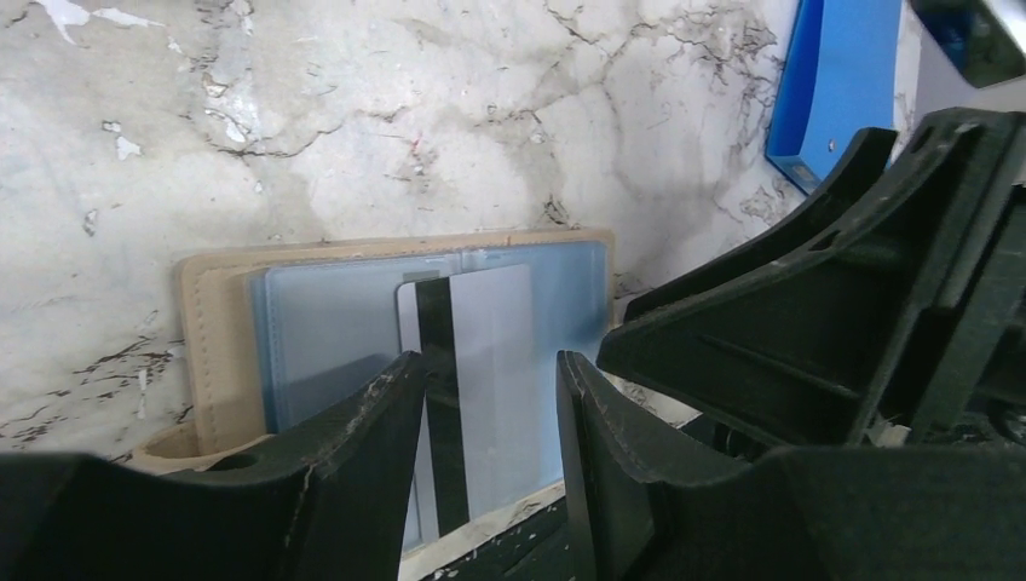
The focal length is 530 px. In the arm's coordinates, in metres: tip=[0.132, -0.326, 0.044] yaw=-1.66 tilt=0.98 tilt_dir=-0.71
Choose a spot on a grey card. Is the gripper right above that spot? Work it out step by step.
Grey card: pixel (478, 352)
Spot straight below the gripper: (444, 348)
Gap right in the picture ≈ 0.013 m
Gap up in the picture ≈ -0.004 m
Picture right, in the arm's axes = (cos(yaw), sin(yaw)) = (cos(-1.66), sin(-1.66)) = (-0.089, -0.996)
Picture up, in the arm's axes = (-sin(yaw), cos(yaw)) = (0.996, -0.089)
Move = gap right × picture right + gap up × picture up = 0.013 × (-0.089, -0.996) + (-0.004) × (0.996, -0.089) = (-0.005, -0.013) m
New position = tip + move = (0.132, -0.326) + (-0.005, -0.013) = (0.127, -0.339) m
Length of the move = √((-0.005)² + (-0.013)²) = 0.014 m
Lined up (within 0.02 m)? 0.014 < 0.02, so yes
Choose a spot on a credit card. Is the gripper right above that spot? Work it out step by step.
Credit card: pixel (484, 321)
Spot straight below the gripper: (444, 348)
Gap right in the picture ≈ 0.016 m
Gap up in the picture ≈ 0.006 m
Picture right, in the arm's axes = (cos(yaw), sin(yaw)) = (cos(-1.66), sin(-1.66)) = (-0.089, -0.996)
Picture up, in the arm's axes = (-sin(yaw), cos(yaw)) = (0.996, -0.089)
Move = gap right × picture right + gap up × picture up = 0.016 × (-0.089, -0.996) + 0.006 × (0.996, -0.089) = (0.005, -0.016) m
New position = tip + move = (0.132, -0.326) + (0.005, -0.016) = (0.137, -0.342) m
Length of the move = √(0.005² + (-0.016)²) = 0.017 m
Lined up (within 0.02 m)? 0.017 < 0.02, so yes
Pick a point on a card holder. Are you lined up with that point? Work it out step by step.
Card holder: pixel (315, 327)
Spot straight below the gripper: (444, 348)
Gap right in the picture ≈ -0.039 m
Gap up in the picture ≈ 0.012 m
Picture right, in the arm's axes = (cos(yaw), sin(yaw)) = (cos(-1.66), sin(-1.66)) = (-0.089, -0.996)
Picture up, in the arm's axes = (-sin(yaw), cos(yaw)) = (0.996, -0.089)
Move = gap right × picture right + gap up × picture up = -0.039 × (-0.089, -0.996) + 0.012 × (0.996, -0.089) = (0.015, 0.038) m
New position = tip + move = (0.132, -0.326) + (0.015, 0.038) = (0.147, -0.288) m
Length of the move = √(0.015² + 0.038²) = 0.041 m
Lined up (within 0.02 m)? 0.041 ≥ 0.02, so no
